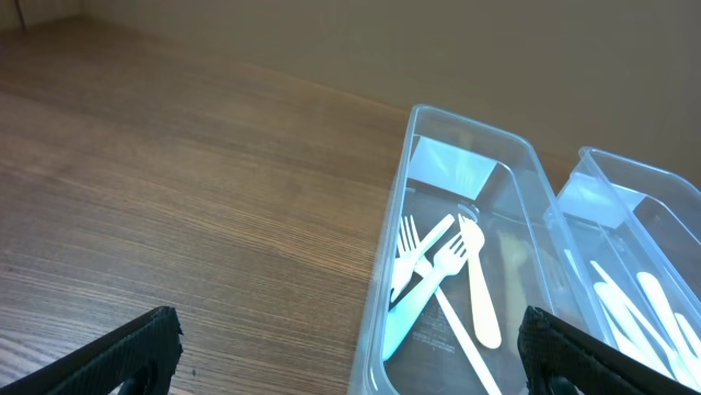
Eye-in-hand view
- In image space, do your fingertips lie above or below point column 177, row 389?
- Above.
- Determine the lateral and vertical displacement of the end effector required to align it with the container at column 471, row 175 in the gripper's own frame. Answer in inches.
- Right 5.5in / down 3.3in.
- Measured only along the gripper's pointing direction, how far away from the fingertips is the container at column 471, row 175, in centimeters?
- 31.0cm.
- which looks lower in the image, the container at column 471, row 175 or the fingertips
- The fingertips.
